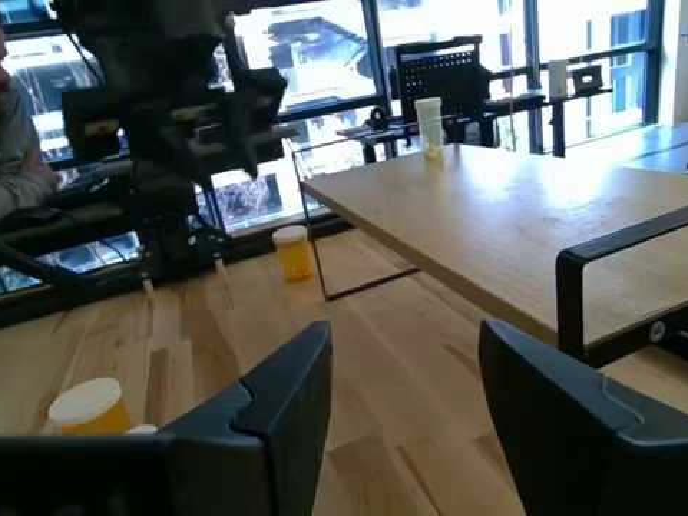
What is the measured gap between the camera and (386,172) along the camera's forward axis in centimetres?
47.8

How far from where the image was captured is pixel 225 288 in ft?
2.160

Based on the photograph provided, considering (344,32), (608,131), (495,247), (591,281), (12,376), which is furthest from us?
(608,131)

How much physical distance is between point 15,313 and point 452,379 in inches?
24.99

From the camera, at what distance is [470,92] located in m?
2.410

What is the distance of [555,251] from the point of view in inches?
8.88

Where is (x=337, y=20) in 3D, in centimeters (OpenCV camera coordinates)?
(-4.2, -168.7, 332.0)

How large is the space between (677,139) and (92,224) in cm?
429.1

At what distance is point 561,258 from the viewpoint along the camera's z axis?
147mm

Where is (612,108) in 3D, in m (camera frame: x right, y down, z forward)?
(2.393, -1.334, 4.006)

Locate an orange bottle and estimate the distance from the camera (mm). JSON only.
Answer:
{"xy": [291, 251], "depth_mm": 627}

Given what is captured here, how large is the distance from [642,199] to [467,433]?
0.190 meters

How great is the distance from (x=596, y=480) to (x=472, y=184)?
33.7 centimetres

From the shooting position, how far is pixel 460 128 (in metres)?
2.725

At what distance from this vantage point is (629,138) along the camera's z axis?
3.985 meters

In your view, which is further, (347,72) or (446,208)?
(347,72)

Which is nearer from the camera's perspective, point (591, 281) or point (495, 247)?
point (591, 281)

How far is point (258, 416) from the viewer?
64mm
